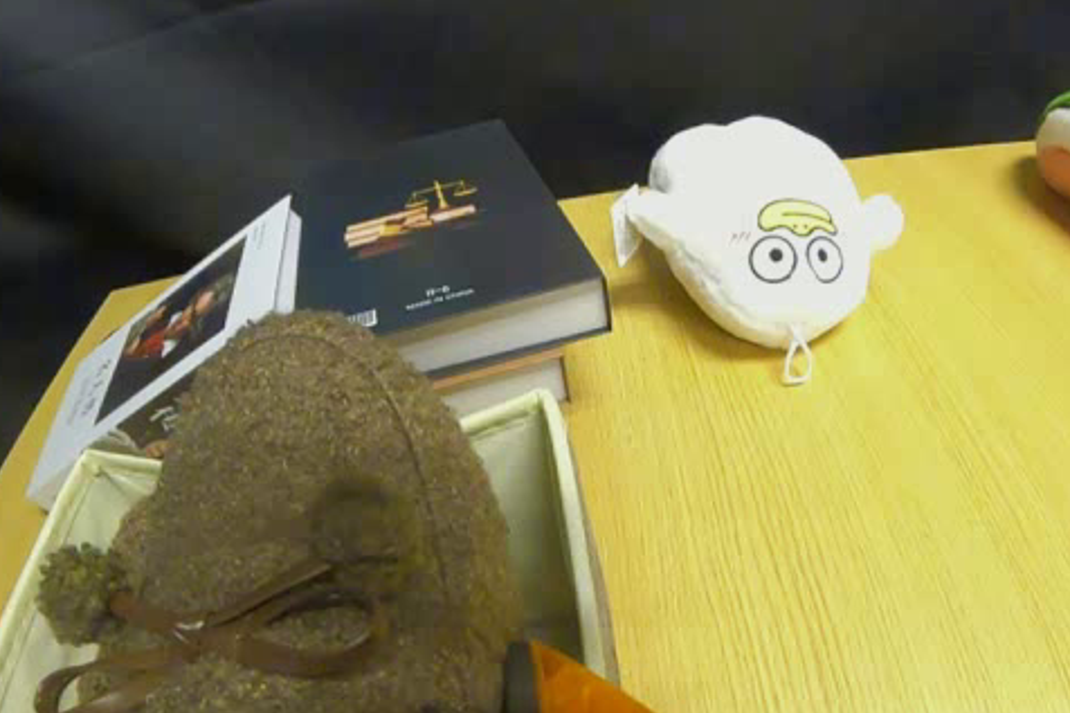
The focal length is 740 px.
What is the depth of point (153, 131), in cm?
67.9
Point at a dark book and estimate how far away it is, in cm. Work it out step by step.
Location: (443, 257)
Edges: (292, 297), (568, 221)
Size in pixels = sqrt((568 - 292)^2 + (297 - 221)^2) = 286 px
Physical size: about 16.5 cm
Depth = focal length * physical size / size in pixels = 740 * 16.5 / 286 = 42.7 cm
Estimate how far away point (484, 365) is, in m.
0.380
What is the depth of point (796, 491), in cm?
37.8
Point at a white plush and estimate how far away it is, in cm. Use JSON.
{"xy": [754, 212], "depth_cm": 43.2}
